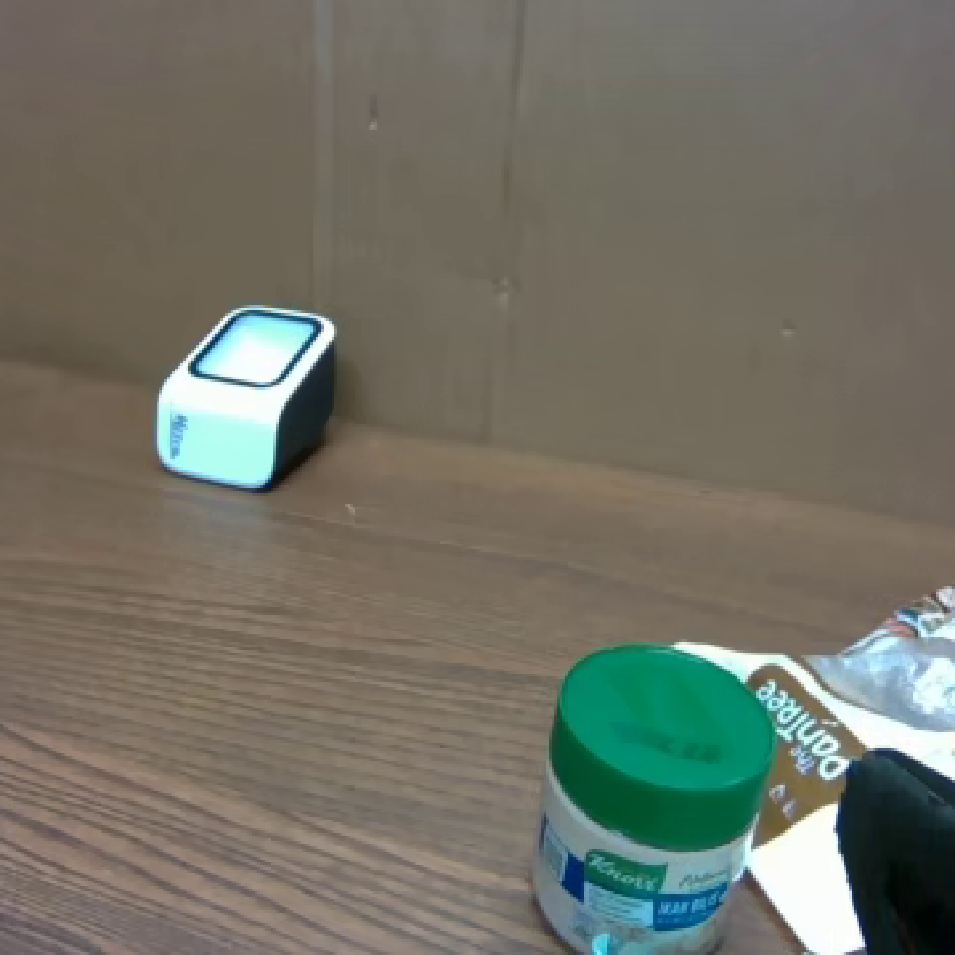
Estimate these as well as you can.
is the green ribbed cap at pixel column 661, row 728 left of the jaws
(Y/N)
N
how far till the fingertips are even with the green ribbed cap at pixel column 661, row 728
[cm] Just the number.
13.1
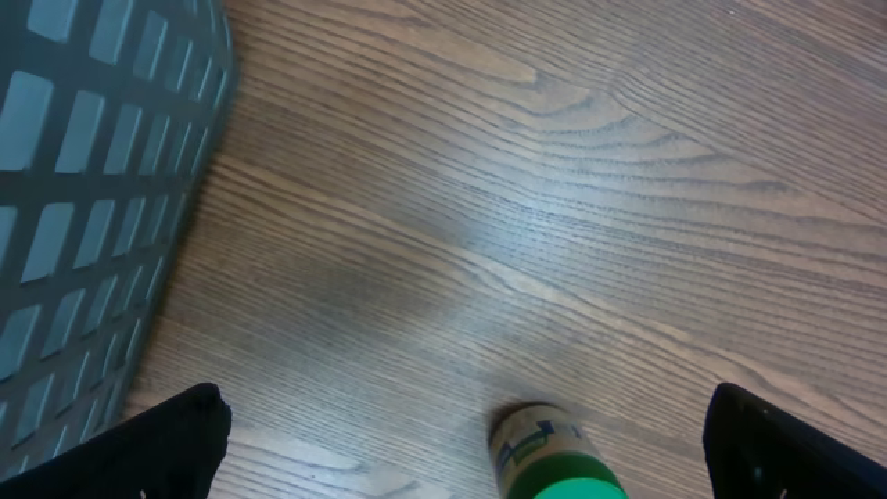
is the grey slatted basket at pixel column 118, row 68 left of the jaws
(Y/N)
Y
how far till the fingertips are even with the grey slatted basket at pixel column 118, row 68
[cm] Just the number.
8.7
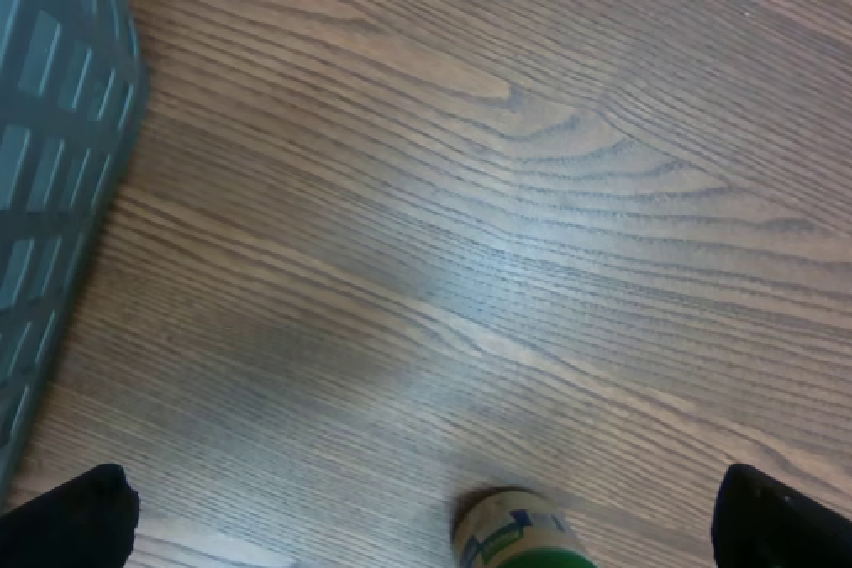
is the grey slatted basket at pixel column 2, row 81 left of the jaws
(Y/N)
Y
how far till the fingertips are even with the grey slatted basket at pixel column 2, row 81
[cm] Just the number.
8.7
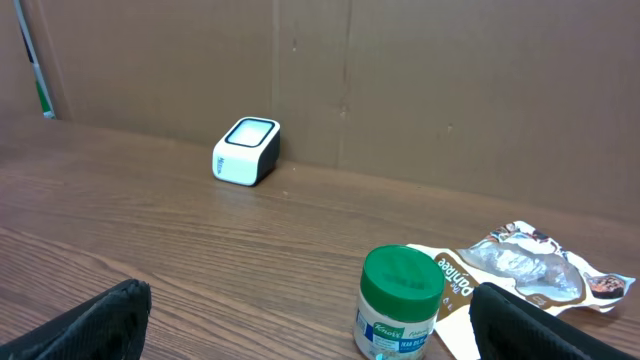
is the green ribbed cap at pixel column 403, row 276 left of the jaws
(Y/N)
N
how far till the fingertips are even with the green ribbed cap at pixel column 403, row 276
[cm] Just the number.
12.9
